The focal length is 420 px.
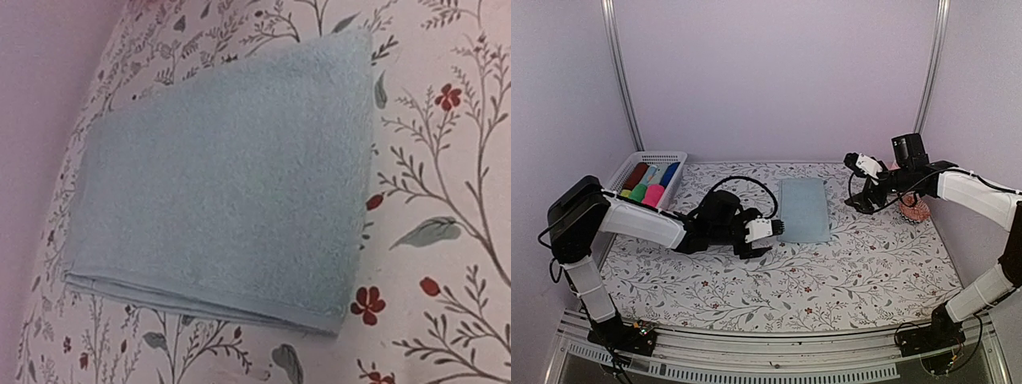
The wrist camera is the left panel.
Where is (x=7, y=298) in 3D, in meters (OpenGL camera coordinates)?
(-0.308, -0.126, -0.445)

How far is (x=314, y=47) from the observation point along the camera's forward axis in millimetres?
238

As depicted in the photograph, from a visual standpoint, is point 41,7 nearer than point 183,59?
No

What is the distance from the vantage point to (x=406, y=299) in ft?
0.534

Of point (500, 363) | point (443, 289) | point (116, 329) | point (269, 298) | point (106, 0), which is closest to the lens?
point (500, 363)

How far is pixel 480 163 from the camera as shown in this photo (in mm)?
160

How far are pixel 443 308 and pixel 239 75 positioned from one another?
19.6 centimetres

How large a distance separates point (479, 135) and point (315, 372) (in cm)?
13.1

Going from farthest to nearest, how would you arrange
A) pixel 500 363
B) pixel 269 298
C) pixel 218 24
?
pixel 218 24 → pixel 269 298 → pixel 500 363

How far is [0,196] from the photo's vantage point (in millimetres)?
456

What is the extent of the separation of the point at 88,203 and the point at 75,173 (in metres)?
0.095

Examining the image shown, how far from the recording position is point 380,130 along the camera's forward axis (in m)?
0.201

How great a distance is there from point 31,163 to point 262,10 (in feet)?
1.185

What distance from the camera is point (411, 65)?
202 millimetres

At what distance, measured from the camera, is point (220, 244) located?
229 mm

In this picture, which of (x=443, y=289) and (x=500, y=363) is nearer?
(x=500, y=363)

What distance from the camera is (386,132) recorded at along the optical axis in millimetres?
199

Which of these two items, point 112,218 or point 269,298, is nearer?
point 269,298

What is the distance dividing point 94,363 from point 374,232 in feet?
0.819

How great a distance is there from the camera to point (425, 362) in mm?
147

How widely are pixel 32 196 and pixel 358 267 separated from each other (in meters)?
0.454

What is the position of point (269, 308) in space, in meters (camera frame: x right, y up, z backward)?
(0.007, -0.056, -0.196)

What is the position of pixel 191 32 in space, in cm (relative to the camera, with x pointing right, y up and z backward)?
(-6.4, 15.3, -38.3)
